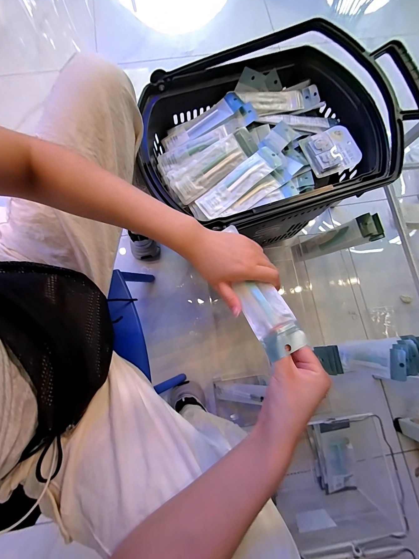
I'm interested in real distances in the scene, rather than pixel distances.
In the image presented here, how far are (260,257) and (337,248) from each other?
0.386 m

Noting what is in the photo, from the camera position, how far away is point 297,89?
54.9 centimetres

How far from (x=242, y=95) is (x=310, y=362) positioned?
22.14 inches

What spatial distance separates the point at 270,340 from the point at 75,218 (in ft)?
1.131

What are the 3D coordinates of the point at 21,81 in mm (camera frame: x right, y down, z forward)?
(-760, -800, 960)

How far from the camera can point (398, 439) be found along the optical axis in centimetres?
68.2

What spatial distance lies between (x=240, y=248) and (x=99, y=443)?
0.308 metres

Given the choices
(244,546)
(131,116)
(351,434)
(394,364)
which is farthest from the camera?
(351,434)

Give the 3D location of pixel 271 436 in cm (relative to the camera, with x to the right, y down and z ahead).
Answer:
(6.0, 15.2, 23.2)

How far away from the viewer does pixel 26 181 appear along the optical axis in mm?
249

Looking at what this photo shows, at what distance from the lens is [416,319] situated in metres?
0.745

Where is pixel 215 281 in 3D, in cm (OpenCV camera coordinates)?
(0.8, 0.3, 30.4)

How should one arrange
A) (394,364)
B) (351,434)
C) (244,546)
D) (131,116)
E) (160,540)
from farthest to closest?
(351,434), (394,364), (131,116), (244,546), (160,540)

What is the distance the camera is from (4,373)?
0.811ft

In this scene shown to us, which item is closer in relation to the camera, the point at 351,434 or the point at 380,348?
the point at 380,348

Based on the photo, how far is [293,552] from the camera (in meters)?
0.268

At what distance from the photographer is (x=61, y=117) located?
34.4 centimetres

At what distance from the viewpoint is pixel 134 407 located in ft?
1.133

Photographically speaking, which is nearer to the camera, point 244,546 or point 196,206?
point 244,546

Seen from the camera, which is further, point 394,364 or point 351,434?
point 351,434

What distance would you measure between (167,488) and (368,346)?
18.46 inches

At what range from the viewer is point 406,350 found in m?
0.436

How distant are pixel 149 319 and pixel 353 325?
0.640 meters
